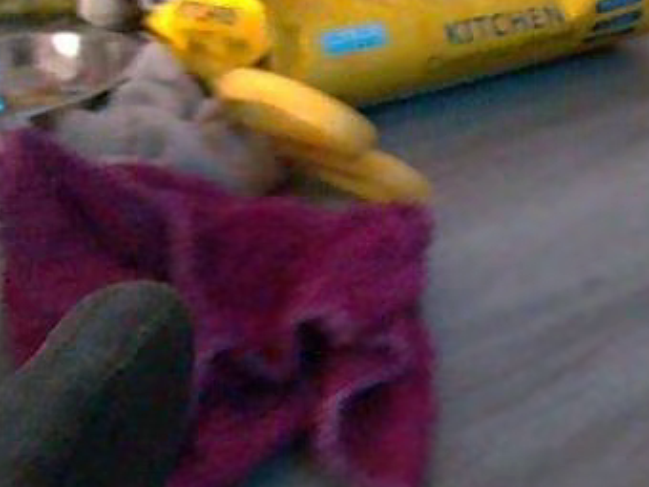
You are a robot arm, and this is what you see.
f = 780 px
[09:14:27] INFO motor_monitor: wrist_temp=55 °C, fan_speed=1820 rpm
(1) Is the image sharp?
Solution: No, it's quite blurry
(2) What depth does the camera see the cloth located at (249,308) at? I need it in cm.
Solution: 19.0
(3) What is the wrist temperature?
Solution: The wrist temperature is 55 °C.
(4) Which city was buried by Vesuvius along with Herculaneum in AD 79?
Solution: Pompeii was buried along with Herculaneum in AD 79.
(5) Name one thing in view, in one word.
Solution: Cloth
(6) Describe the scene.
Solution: A crumpled purple-red cloth lies on a grey surface, with a dark rounded gripper finger in front of it. Behind it are a lumpy grey object, rounded yellow items, a shiny metallic object and a yellow package marked "KITCHEN".
